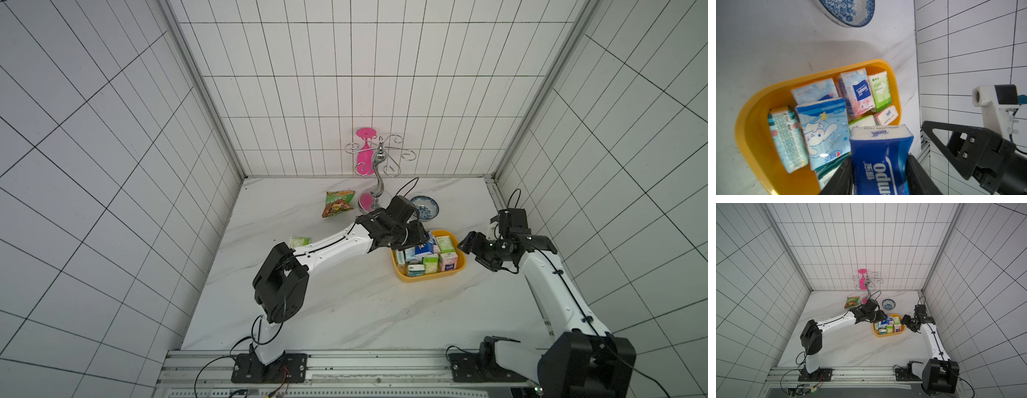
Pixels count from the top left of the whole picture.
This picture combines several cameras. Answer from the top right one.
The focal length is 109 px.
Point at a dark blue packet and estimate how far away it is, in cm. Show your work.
Pixel: (881, 145)
Edges: (851, 159), (907, 159)
Apparent span = 907 − 851 = 56 px
Actual span ≈ 4.1 cm
Depth = focal length × actual span ÷ apparent span = 109 × 4.1 ÷ 56 = 8.0 cm
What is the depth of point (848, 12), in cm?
22.2
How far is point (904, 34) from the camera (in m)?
0.371
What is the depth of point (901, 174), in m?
0.083
